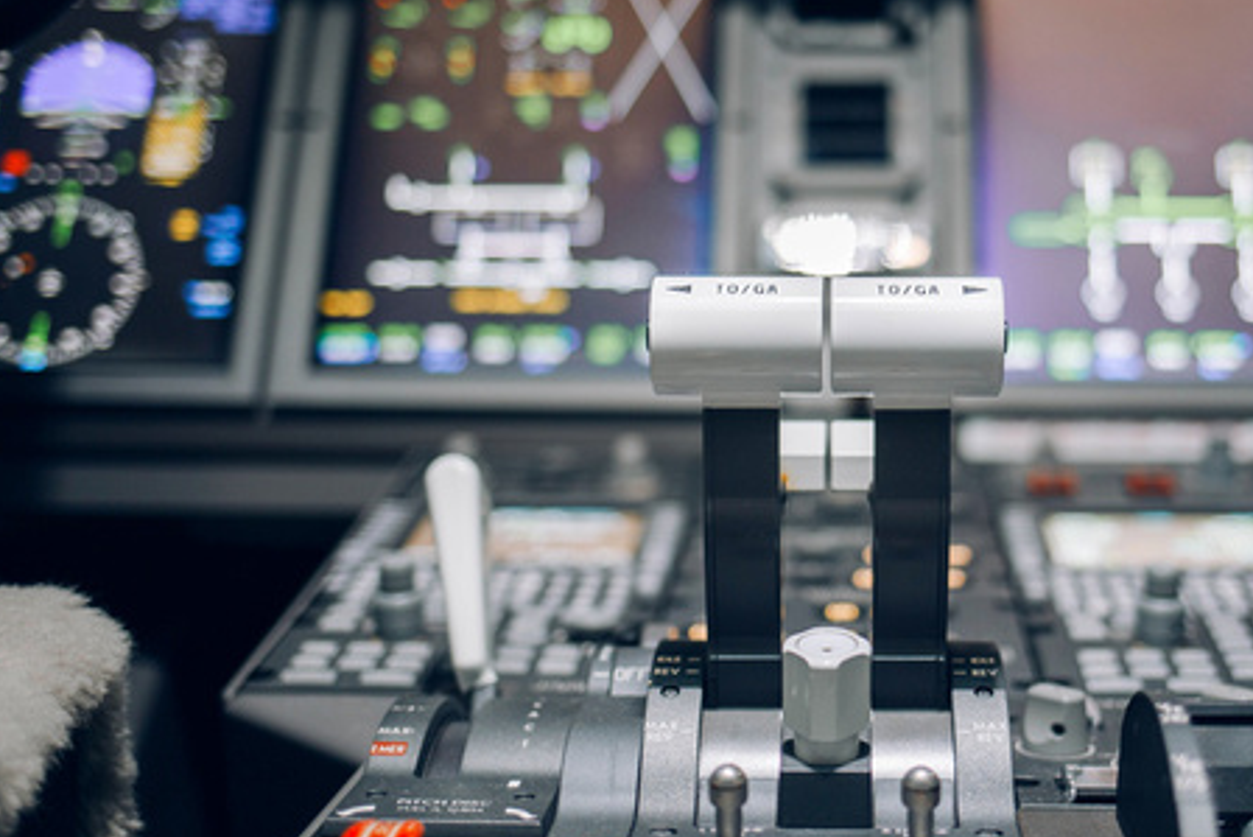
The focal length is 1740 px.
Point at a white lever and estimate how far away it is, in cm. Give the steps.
Position in the image: (462, 561)
Edges: (451, 452), (471, 687)
Size in pixels = √((471 - 451)² + (687 - 452)²) = 236 px
Real size ≈ 9.9 cm
Distance from the camera = focal length · real size / size in pixels = 1740 · 9.9 / 236 = 73.0 cm
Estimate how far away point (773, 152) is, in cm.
100.7
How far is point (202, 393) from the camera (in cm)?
95.1
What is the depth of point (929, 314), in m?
0.60
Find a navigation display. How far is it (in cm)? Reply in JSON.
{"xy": [1164, 160], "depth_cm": 101.2}
